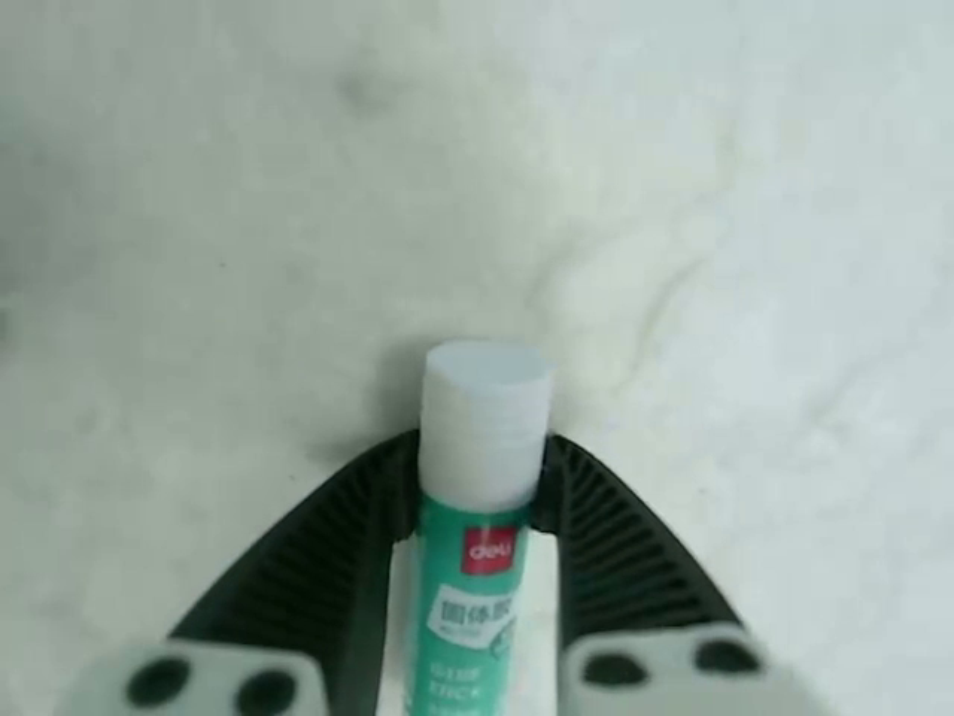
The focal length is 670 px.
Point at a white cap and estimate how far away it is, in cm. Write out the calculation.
Pixel: (485, 394)
Endpoints: (479, 513), (490, 340)
Size in the image = sqrt((490 - 479)**2 + (513 - 340)**2) = 173 px
Physical size ~ 3.2 cm
Distance = focal length * physical size / size in the image = 670 * 3.2 / 173 = 12.4 cm
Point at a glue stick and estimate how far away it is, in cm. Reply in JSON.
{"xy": [477, 583], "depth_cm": 12.3}
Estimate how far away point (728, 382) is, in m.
0.13
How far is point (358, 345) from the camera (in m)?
0.13
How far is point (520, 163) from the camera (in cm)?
11.8
